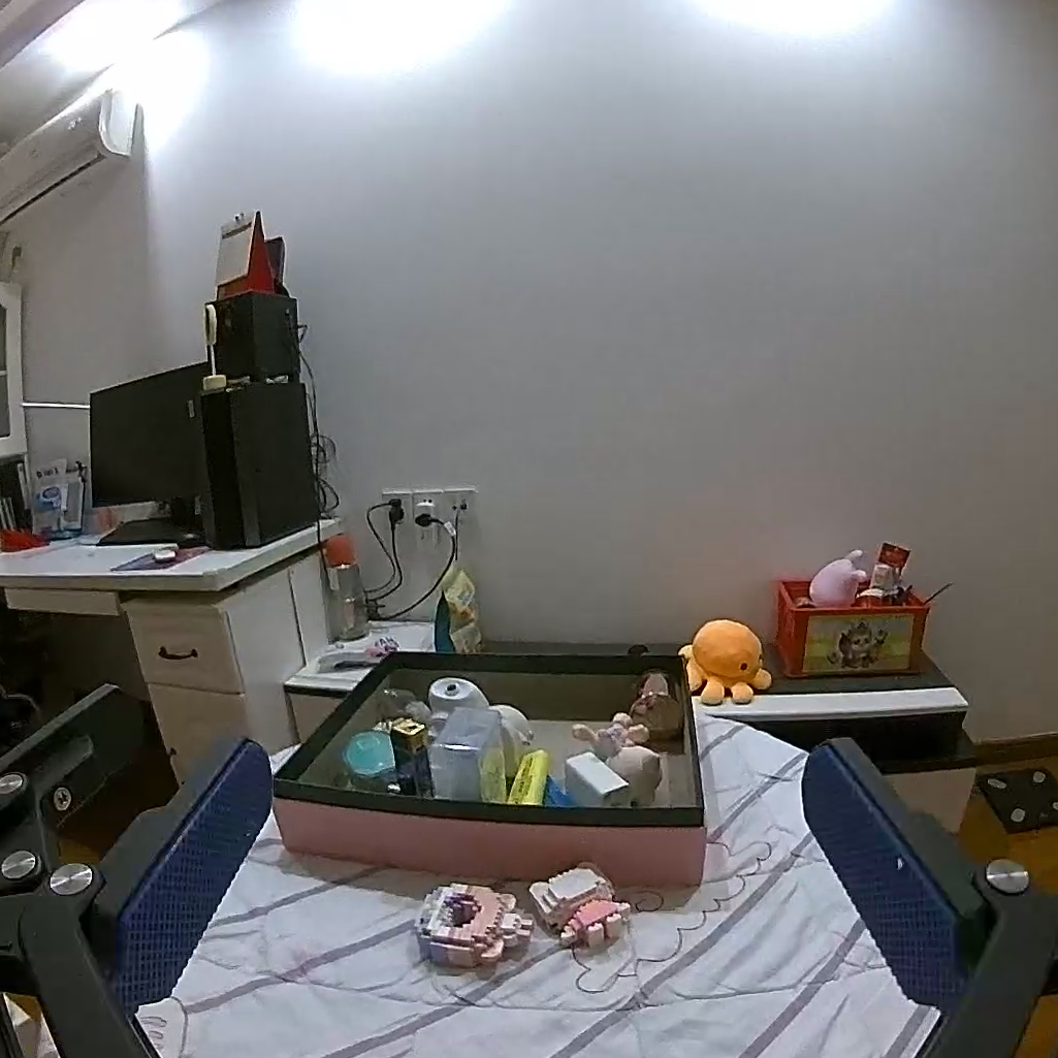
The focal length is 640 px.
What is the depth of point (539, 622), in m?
1.59
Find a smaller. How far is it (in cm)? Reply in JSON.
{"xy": [581, 902], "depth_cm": 31.6}
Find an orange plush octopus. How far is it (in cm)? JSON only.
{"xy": [726, 655], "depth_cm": 121.5}
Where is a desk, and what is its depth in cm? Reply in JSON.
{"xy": [131, 567], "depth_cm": 123.8}
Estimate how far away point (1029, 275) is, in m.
1.13
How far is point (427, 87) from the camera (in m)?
1.31
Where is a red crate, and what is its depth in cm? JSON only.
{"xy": [850, 634], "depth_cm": 123.5}
